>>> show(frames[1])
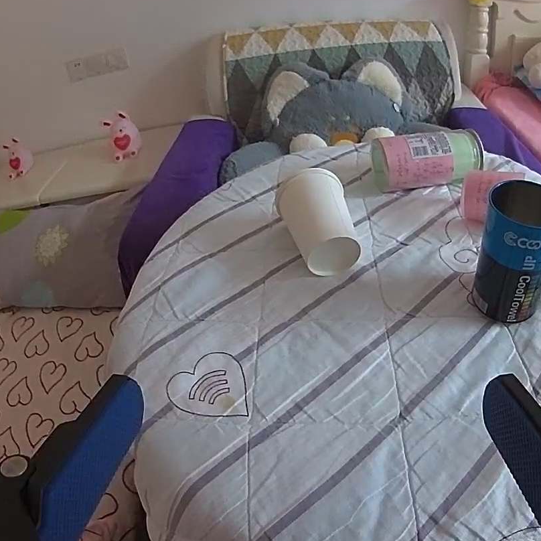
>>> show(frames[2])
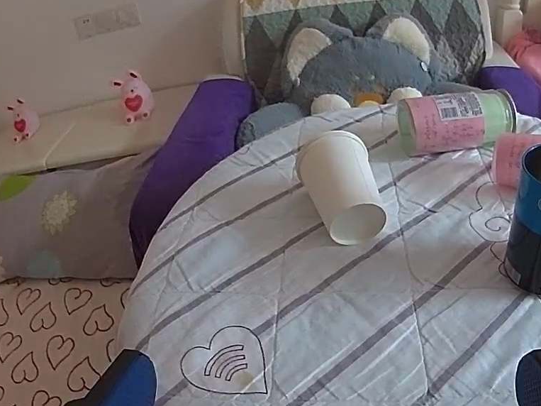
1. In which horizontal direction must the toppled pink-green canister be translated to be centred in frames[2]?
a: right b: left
b
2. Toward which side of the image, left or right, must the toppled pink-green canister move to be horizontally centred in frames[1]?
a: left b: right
a
